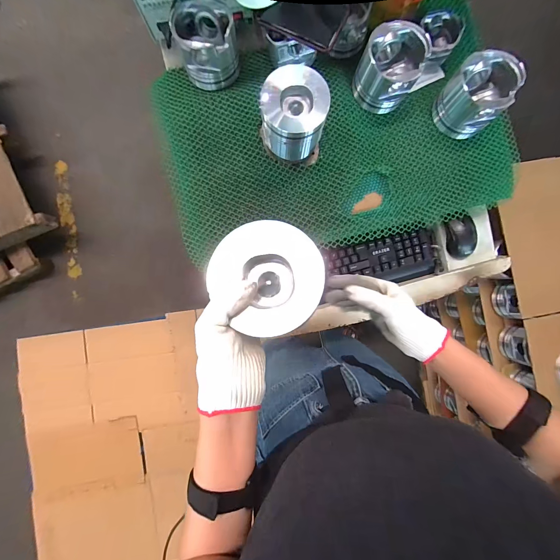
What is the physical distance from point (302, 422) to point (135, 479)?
1.144m

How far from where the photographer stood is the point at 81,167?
4.619 feet

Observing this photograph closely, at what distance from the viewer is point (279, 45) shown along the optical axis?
1.768ft

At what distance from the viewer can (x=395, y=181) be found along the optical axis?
57.5cm

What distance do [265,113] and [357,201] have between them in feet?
0.776

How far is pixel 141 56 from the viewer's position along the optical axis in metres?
1.720

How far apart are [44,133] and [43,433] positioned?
1.316 metres

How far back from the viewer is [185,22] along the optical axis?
539 mm

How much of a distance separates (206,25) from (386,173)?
446 mm

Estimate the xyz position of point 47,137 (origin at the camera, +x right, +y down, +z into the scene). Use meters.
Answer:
(-1.084, -0.664, 1.331)

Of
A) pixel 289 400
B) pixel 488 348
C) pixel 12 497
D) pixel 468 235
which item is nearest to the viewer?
pixel 289 400

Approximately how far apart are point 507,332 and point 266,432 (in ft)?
2.579

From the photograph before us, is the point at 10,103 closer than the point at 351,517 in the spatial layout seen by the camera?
No

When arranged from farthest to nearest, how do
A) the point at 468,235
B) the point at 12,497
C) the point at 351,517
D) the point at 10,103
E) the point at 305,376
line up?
the point at 12,497 > the point at 10,103 > the point at 468,235 > the point at 305,376 > the point at 351,517

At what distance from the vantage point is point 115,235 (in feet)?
5.236

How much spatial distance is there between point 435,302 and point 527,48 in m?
1.155

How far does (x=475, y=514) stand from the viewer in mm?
178

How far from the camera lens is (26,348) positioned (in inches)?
44.02

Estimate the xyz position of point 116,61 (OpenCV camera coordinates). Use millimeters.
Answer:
(-977, -1303, 1703)

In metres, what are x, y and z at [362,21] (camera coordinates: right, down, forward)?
(0.153, -0.483, 0.533)

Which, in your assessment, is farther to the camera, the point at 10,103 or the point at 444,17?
the point at 10,103

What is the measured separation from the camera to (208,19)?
1.743 feet

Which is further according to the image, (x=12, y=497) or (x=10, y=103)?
(x=12, y=497)
